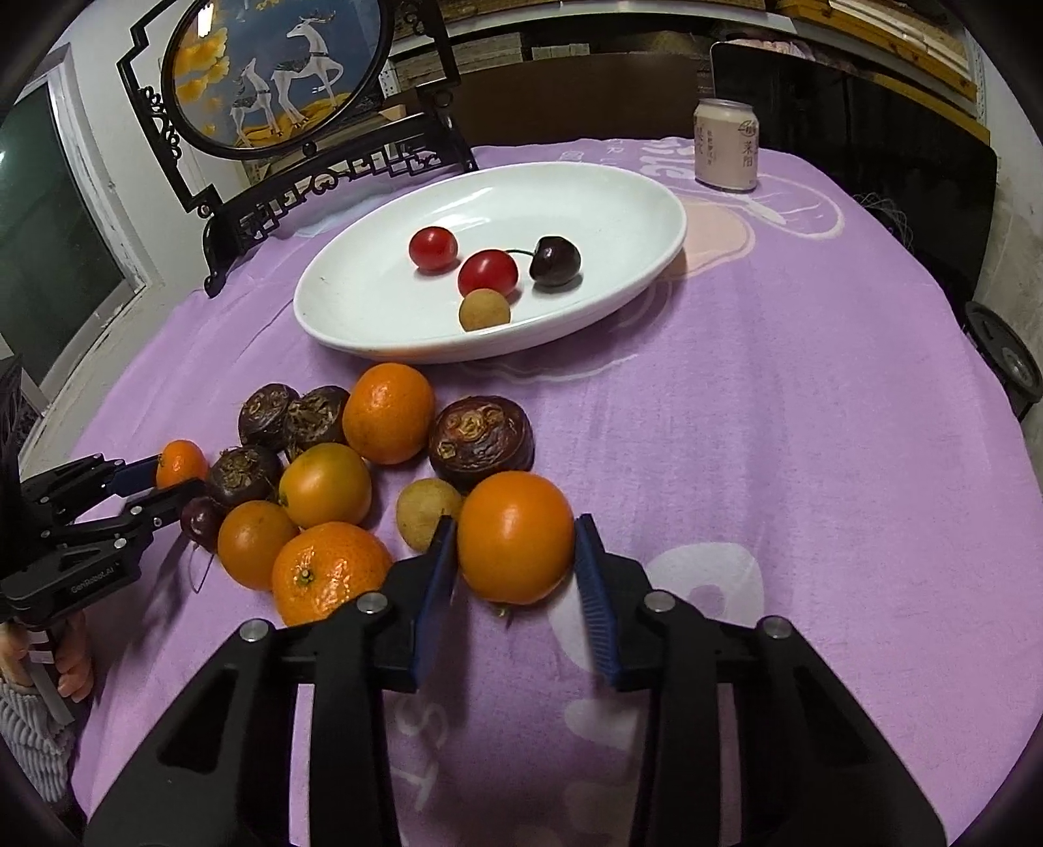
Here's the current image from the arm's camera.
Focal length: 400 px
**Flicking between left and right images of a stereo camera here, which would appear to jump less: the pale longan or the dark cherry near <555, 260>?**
The dark cherry

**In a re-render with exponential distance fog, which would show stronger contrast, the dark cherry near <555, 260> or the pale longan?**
The pale longan

